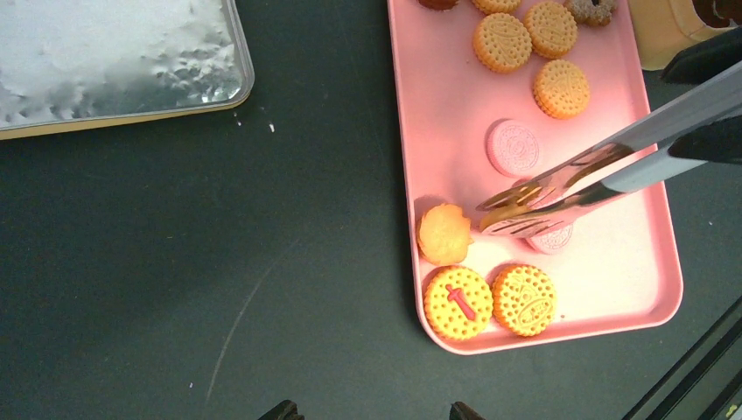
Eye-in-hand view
Measured from the pink cookie at column 514, row 150, is the pink tray at column 614, row 271 up or down in the camera frame? Answer in JSON.
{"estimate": "down"}
With the gripper camera view in mind, would the pink cookie at column 514, row 150 be narrower than 60 millimetres? Answer in JSON.
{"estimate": true}
